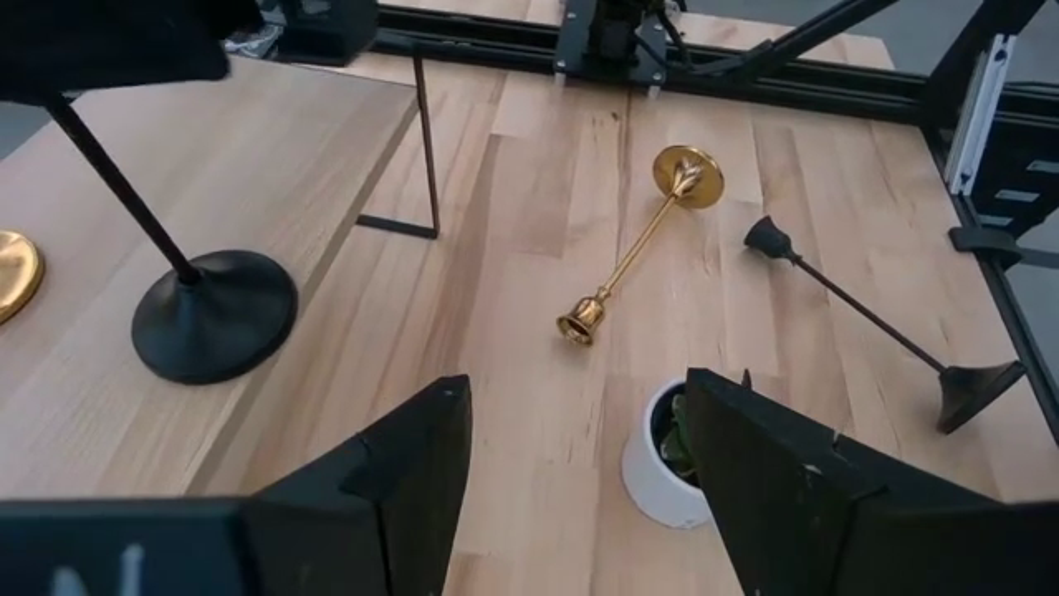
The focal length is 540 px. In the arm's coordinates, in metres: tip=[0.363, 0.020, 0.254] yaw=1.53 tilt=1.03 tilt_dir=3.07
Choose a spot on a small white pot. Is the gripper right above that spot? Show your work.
Small white pot: pixel (667, 497)
Spot straight below the gripper: below the picture
Offset right in the picture: about 0.078 m
Offset up in the picture: about 0.053 m
Picture right, in the arm's axes = (cos(yaw), sin(yaw)) = (cos(1.53), sin(1.53)) = (0.041, 0.999)
Picture up, in the arm's axes = (-sin(yaw), cos(yaw)) = (-0.999, 0.041)
Move = offset right * picture right + offset up * picture up = 0.078 * (0.041, 0.999) + 0.053 * (-0.999, 0.041) = (-0.050, 0.080) m
Target = tip + move = (0.363, 0.020) + (-0.050, 0.080) = (0.313, 0.100) m
Length of the move = sqrt((-0.050)^2 + 0.080^2) = 0.094 m
Lined up (within 0.02 m)? 0.094 >= 0.02, so no
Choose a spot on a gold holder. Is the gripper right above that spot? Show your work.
Gold holder: pixel (689, 179)
Spot straight below the gripper: below the picture
Offset right in the picture: about 0.136 m
Offset up in the picture: about 0.326 m
Picture right, in the arm's axes = (cos(yaw), sin(yaw)) = (cos(1.53), sin(1.53)) = (0.041, 0.999)
Picture up, in the arm's axes = (-sin(yaw), cos(yaw)) = (-0.999, 0.041)
Move = offset right * picture right + offset up * picture up = 0.136 * (0.041, 0.999) + 0.326 * (-0.999, 0.041) = (-0.320, 0.149) m
Target = tip + move = (0.363, 0.020) + (-0.320, 0.149) = (0.043, 0.169) m
Length of the move = sqrt((-0.320)^2 + 0.149^2) = 0.353 m
Lined up (within 0.02 m)? 0.353 >= 0.02, so no
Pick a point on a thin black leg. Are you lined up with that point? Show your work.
Thin black leg: pixel (394, 225)
Spot straight below the gripper: below the picture
Offset right in the picture: about -0.121 m
Offset up in the picture: about 0.294 m
Picture right, in the arm's axes = (cos(yaw), sin(yaw)) = (cos(1.53), sin(1.53)) = (0.041, 0.999)
Picture up, in the arm's axes = (-sin(yaw), cos(yaw)) = (-0.999, 0.041)
Move = offset right * picture right + offset up * picture up = -0.121 * (0.041, 0.999) + 0.294 * (-0.999, 0.041) = (-0.299, -0.109) m
Target = tip + move = (0.363, 0.020) + (-0.299, -0.109) = (0.064, -0.089) m
Length of the move = sqrt((-0.299)^2 + (-0.109)^2) = 0.318 m
Lined up (within 0.02 m)? 0.318 >= 0.02, so no
